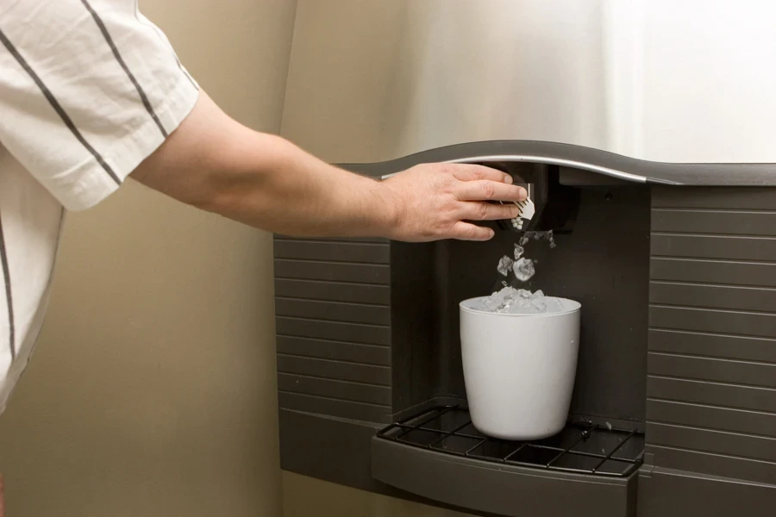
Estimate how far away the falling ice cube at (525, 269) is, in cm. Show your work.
Edge pixels: (523, 257), (523, 282)
True span ~ 3.0 cm
Span in pixels = 282 - 257 = 25 px
Focal length ~ 810 px
Distance from the camera = focal length * true span / span in pixels = 810 * 3.0 / 25 = 97.2 cm
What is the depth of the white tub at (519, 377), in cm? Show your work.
Edge pixels: (545, 297), (544, 438)
True span ~ 15.7 cm
Span in pixels = sqrt((545 - 544)**2 + (438 - 297)**2) = 141 px
Distance from the camera = focal length * true span / span in pixels = 810 * 15.7 / 141 = 90.2 cm
